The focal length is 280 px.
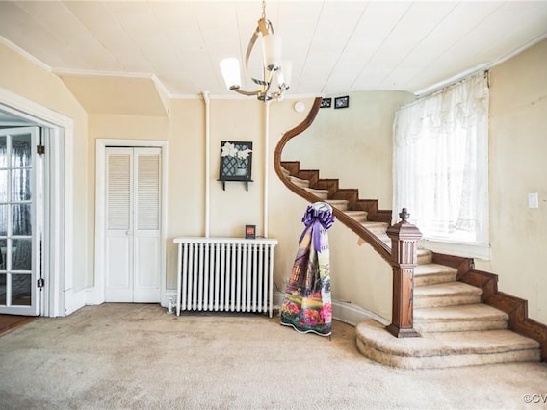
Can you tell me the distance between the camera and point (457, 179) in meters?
3.01

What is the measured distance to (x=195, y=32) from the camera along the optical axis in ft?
7.29

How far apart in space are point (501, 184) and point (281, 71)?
2.28 metres

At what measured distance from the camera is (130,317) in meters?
3.11

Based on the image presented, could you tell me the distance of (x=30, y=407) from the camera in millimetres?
1715

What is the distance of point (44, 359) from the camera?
2.24 metres

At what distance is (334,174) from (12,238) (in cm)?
409

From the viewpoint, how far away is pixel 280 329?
112 inches

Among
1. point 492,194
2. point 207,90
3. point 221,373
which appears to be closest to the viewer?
point 221,373

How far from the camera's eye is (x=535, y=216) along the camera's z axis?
7.47 feet

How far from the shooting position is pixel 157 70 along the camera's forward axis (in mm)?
2893

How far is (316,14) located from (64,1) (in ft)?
5.71

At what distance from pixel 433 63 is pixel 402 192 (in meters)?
1.52

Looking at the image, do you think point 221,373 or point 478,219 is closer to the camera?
point 221,373

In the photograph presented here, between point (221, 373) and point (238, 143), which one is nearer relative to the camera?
point (221, 373)

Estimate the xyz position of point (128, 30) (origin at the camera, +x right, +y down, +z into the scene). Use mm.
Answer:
(-1151, -1388, 2209)

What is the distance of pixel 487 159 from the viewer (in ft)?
8.82

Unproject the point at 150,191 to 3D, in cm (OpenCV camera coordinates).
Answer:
(-156, -18, 353)

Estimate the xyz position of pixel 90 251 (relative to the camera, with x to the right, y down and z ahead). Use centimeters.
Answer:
(-229, 58, 347)

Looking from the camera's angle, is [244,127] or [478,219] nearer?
[478,219]

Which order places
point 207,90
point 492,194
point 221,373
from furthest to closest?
point 207,90 > point 492,194 > point 221,373

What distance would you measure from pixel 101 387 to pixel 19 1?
2706 mm

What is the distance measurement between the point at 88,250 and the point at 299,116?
3125 mm
